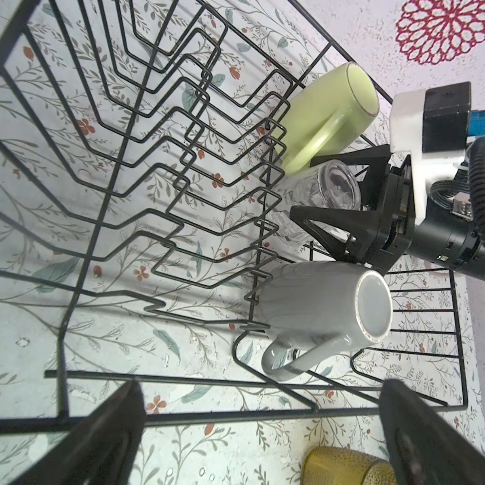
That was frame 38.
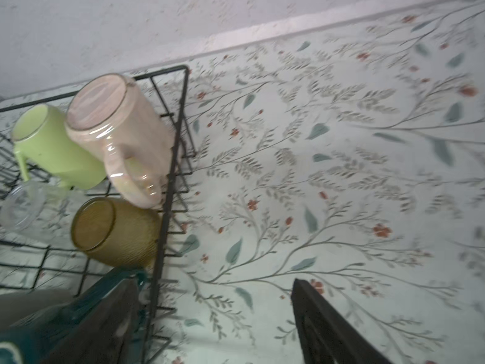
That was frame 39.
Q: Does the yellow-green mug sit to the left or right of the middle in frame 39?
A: left
